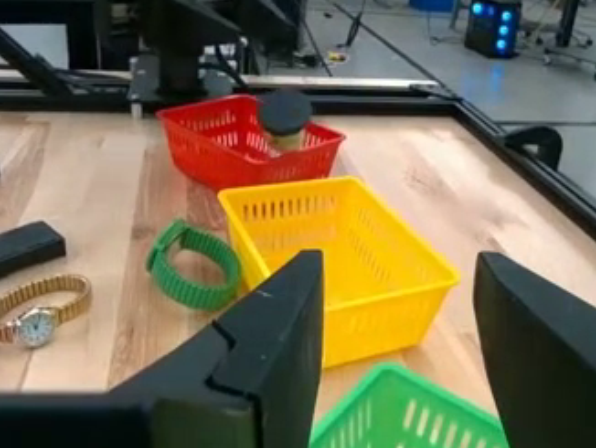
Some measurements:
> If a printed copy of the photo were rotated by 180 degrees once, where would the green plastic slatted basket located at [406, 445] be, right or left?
left
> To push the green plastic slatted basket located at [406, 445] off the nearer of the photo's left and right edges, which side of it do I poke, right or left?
left
